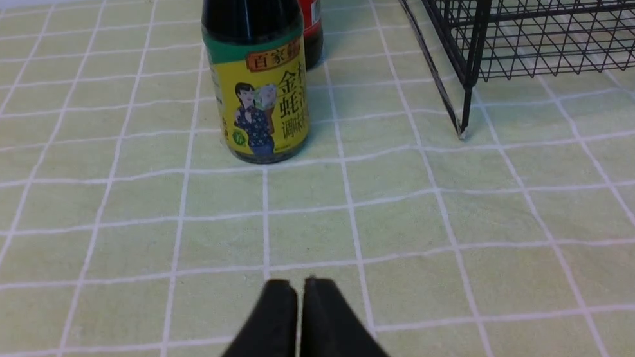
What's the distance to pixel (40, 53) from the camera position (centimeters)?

47.0 centimeters.

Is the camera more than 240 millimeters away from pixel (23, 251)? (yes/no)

Yes.

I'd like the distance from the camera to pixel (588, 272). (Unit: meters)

0.288 meters.

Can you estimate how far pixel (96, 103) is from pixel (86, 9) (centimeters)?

16.2 centimeters.

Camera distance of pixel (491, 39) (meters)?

0.453 meters.

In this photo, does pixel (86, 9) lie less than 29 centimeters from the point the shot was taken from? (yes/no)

No.

